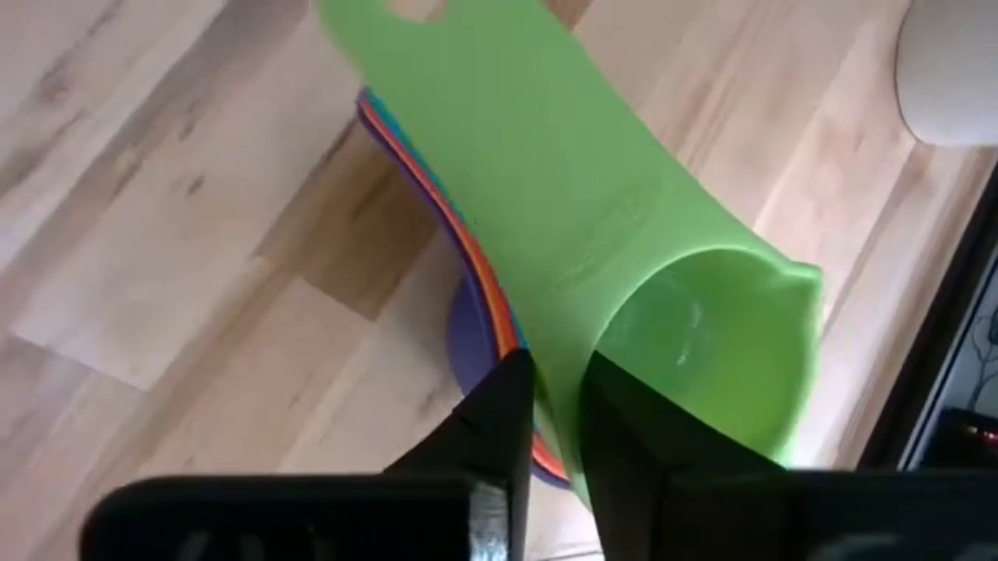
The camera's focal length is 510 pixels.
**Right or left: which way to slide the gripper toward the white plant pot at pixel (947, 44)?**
right

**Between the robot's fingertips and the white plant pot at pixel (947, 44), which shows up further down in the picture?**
the robot's fingertips

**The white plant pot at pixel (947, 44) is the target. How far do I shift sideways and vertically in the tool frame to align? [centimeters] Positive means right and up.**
(22.4, 8.0)

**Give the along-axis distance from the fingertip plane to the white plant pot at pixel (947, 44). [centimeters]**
20.1

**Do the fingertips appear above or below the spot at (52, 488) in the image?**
above

